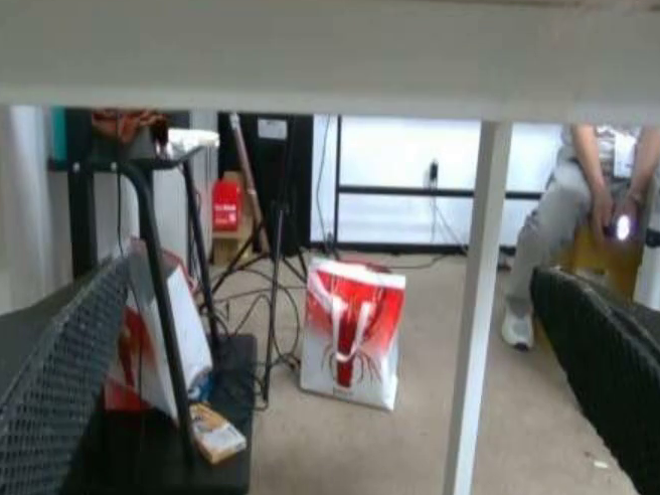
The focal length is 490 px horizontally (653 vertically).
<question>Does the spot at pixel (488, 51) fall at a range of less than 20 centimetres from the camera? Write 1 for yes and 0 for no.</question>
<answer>0</answer>
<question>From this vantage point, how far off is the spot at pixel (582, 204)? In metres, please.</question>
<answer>around 1.820 metres</answer>
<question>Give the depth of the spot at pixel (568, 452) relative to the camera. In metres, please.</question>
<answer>around 1.382 metres</answer>
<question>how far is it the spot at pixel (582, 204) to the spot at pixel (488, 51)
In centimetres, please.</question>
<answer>around 173.9 centimetres</answer>
